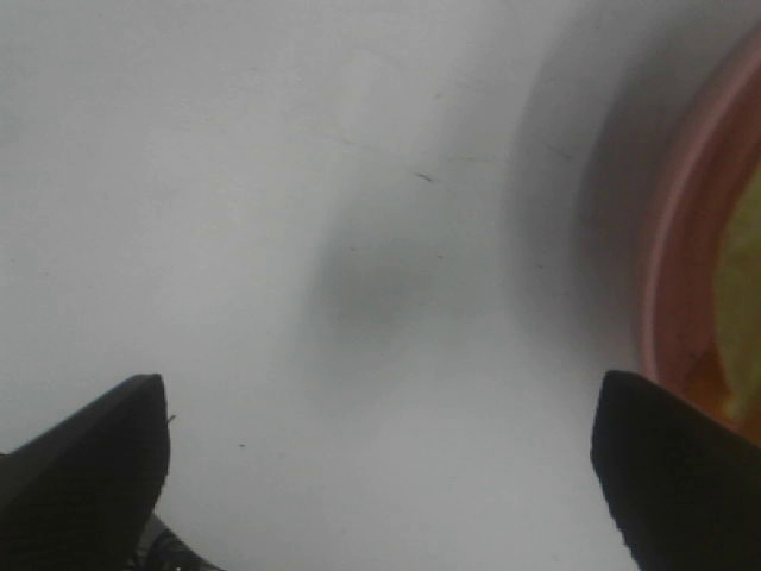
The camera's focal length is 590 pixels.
TCP to the sandwich, side/vertical/depth components, in inches? Answer: right: 4.2 inches, up: 0.2 inches, forward: 2.3 inches
How should I move — left/right, up/down — so the gripper aims at the plate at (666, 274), in inches? Answer: right: 3.5 inches, up: 0.1 inches
how much further forward from the gripper tips to the plate
Report lengths in inches. Answer: 2.7 inches
